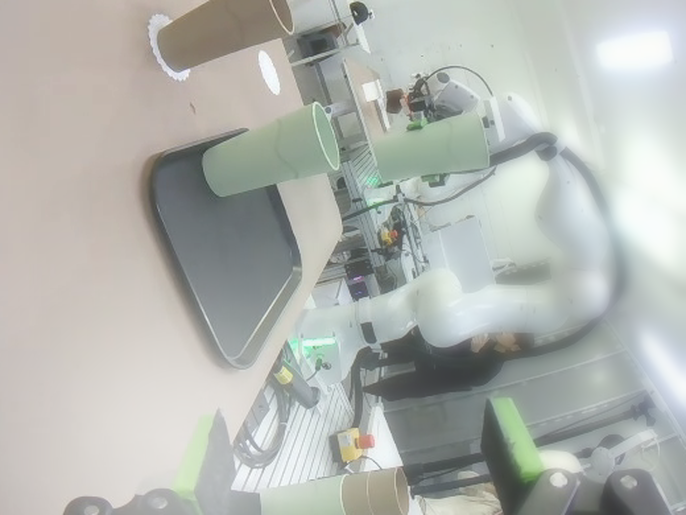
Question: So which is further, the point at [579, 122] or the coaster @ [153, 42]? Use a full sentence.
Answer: Between the point at [579, 122] and the coaster @ [153, 42], the greater distance from the camera belongs to the point at [579, 122].

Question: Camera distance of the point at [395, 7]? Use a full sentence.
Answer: The point at [395, 7] has a depth from the camera of 16.0 feet.

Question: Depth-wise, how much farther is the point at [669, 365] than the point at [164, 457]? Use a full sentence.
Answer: Relative to the point at [164, 457], the point at [669, 365] is further back by 9.3 feet.

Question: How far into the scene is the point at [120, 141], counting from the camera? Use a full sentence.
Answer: The photo places the point at [120, 141] at a depth of 1.4 feet.

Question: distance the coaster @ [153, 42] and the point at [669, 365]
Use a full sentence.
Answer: In the real scene, the coaster @ [153, 42] and the point at [669, 365] are separated by 13.5 feet, point to point.

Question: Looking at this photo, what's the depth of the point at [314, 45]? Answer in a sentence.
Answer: The camera's distance to the point at [314, 45] comes out to 14.7 feet.

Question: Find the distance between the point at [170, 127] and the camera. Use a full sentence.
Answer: Along the camera's viewing axis, the point at [170, 127] is 1.7 feet out.

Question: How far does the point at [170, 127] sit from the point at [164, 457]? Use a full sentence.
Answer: A straight line from the point at [164, 457] to the point at [170, 127] would be 1.2 feet long.

